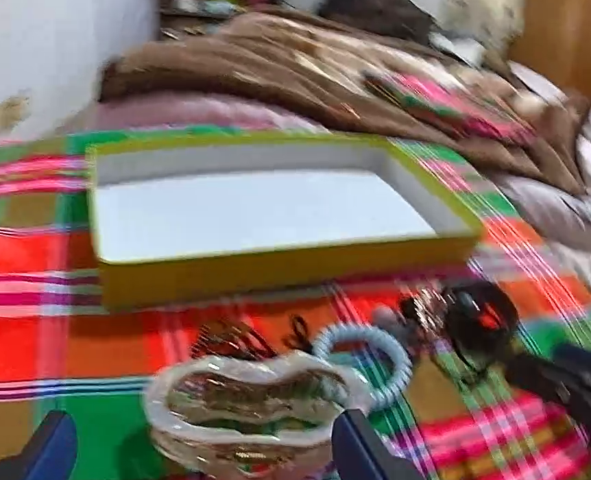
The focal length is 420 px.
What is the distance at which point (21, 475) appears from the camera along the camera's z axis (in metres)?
0.064

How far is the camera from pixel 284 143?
1.205 ft

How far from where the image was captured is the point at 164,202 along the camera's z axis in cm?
30.1

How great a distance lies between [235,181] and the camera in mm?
344

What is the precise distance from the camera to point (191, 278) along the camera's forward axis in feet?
0.709

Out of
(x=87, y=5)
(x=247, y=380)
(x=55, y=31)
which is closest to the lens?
(x=247, y=380)

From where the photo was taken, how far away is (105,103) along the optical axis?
53.8 centimetres

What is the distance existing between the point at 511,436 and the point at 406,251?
0.135 meters

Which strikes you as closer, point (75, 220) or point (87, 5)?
point (75, 220)

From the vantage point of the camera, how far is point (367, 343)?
23.1 cm

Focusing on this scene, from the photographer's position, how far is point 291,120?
1.858 ft

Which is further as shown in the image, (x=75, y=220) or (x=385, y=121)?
(x=385, y=121)

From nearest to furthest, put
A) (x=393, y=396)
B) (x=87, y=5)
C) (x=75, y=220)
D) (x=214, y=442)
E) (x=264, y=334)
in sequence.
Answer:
(x=214, y=442) < (x=393, y=396) < (x=264, y=334) < (x=75, y=220) < (x=87, y=5)

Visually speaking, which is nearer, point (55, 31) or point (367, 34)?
point (55, 31)

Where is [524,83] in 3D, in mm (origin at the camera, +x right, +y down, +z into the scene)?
(1137, -779, 1733)

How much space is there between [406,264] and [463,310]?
5.3cm

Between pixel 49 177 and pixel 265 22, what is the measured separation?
3.337ft

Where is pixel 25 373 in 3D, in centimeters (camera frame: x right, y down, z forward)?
(-12.7, 6.1, 16.2)

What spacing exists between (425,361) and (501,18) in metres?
2.833

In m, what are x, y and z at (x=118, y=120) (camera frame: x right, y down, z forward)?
(-0.238, -0.176, 0.540)

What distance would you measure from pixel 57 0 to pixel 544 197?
1.522 meters

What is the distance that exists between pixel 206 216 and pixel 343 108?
45.6 cm

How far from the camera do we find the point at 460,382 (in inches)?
8.81
